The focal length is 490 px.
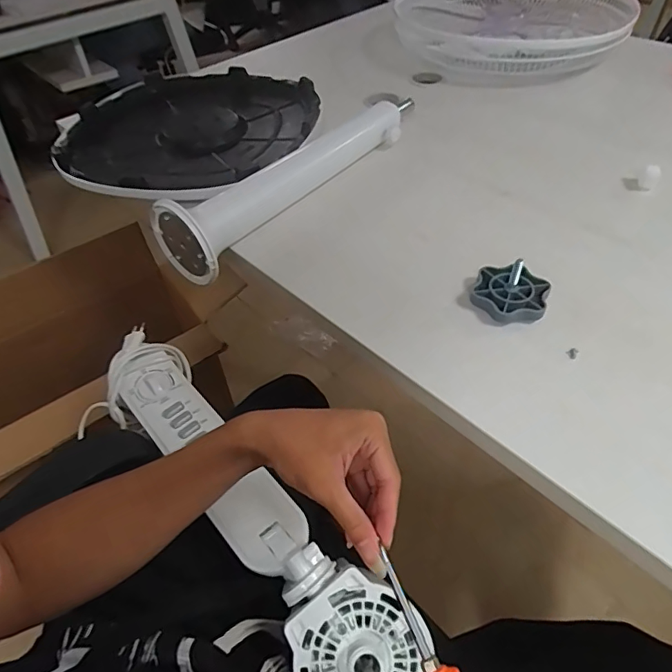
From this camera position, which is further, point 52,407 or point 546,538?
point 546,538

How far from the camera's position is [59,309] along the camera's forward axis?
0.905m

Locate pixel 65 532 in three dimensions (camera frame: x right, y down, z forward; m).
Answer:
(-0.203, 0.147, 0.367)

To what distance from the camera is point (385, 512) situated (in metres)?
0.348

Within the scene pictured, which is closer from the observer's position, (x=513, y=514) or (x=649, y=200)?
(x=649, y=200)

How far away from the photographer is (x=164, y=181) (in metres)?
0.650

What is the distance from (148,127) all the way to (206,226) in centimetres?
37.1

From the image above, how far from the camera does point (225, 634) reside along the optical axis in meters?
0.450

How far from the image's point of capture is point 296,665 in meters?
0.415

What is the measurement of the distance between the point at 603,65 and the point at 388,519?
96.9cm

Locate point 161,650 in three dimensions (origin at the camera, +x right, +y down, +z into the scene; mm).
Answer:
(-149, 269, 424)

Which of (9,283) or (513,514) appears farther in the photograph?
(513,514)

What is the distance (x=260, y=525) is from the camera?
487 millimetres

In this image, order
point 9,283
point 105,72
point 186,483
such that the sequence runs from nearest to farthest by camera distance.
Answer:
point 186,483 → point 9,283 → point 105,72

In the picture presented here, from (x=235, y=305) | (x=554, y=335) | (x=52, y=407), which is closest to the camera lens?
(x=554, y=335)

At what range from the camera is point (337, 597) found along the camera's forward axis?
0.434m

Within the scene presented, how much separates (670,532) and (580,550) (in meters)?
0.687

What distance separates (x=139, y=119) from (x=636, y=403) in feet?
2.772

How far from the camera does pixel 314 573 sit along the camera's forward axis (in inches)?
17.54

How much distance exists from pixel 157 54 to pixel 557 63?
1.604 meters

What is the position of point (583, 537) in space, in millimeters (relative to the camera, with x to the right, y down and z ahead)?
(496, 404, 1011)

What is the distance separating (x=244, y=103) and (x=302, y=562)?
0.779 m

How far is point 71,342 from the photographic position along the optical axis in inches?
36.82
